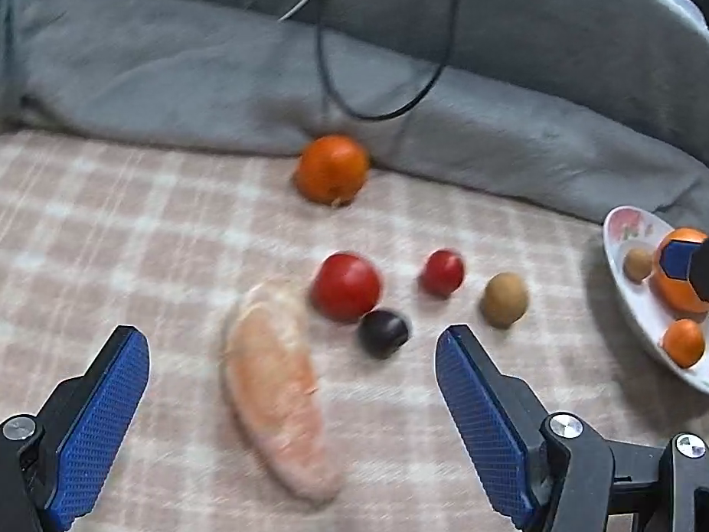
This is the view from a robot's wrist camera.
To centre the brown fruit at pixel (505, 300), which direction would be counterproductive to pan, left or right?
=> Left
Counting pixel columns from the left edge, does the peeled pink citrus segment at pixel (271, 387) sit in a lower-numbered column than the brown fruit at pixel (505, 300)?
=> Yes
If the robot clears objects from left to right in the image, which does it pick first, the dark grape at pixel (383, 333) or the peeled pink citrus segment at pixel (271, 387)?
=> The peeled pink citrus segment
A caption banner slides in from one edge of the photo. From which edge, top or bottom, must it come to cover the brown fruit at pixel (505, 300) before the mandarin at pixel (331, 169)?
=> Bottom
